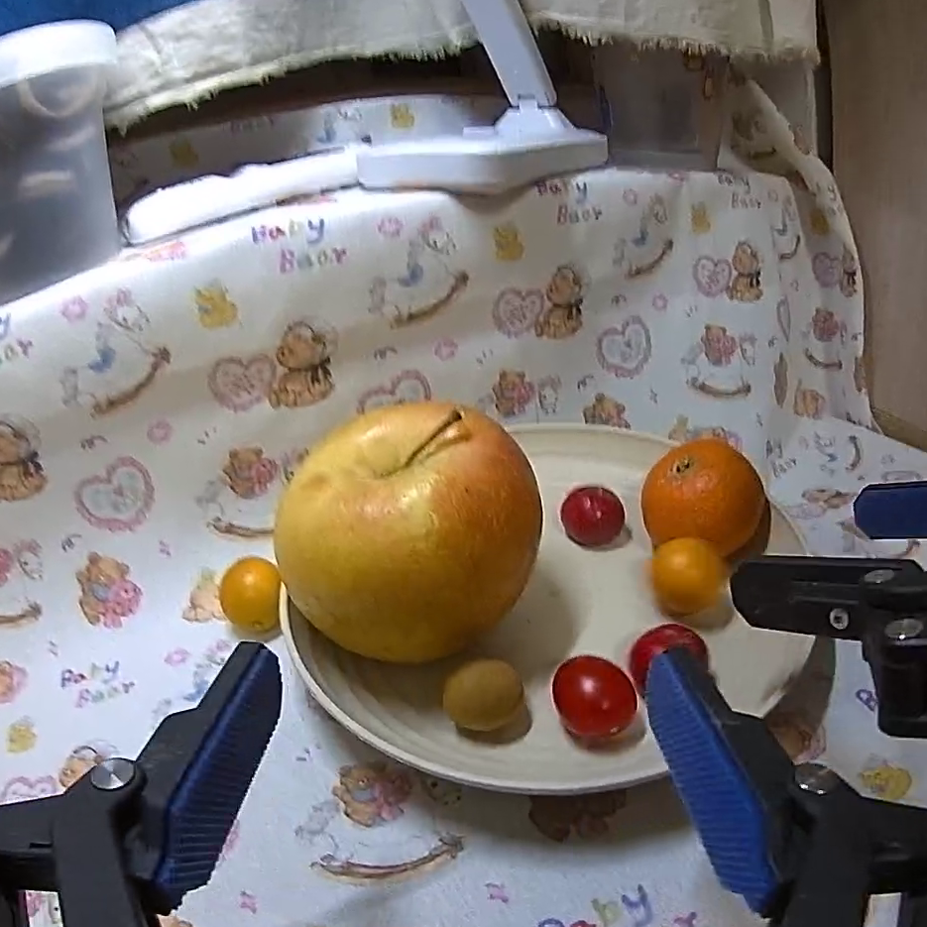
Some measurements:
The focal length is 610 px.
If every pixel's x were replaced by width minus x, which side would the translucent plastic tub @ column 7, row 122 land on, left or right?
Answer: Right
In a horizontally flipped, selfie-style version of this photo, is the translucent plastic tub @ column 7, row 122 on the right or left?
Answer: Right
